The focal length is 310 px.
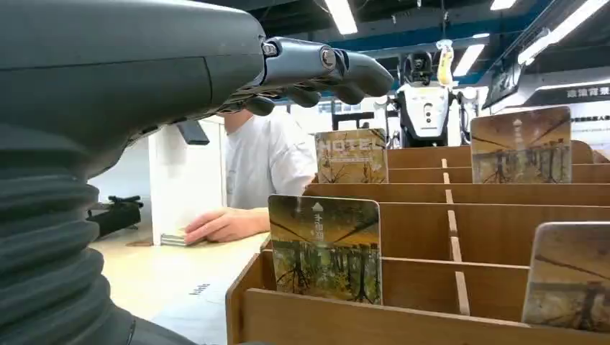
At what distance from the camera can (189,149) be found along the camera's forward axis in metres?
0.596

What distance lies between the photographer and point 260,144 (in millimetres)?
713

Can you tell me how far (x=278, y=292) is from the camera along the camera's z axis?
137 millimetres

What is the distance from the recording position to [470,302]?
5.16 inches

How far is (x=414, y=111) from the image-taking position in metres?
1.871

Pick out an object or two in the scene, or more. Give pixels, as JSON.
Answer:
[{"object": "card", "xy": [325, 248]}]

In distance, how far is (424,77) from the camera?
190.7 cm
